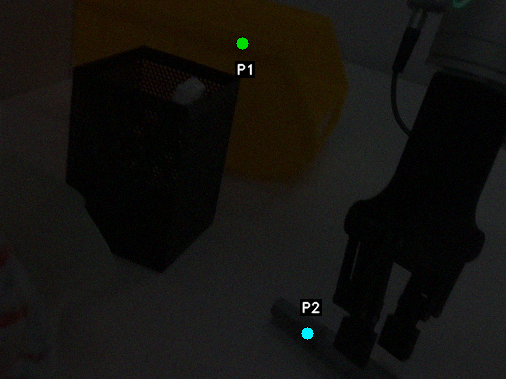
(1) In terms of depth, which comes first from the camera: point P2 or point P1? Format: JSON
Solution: {"estimate": "point P2"}
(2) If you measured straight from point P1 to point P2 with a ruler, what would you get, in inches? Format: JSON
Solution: {"estimate_in": 8.5}
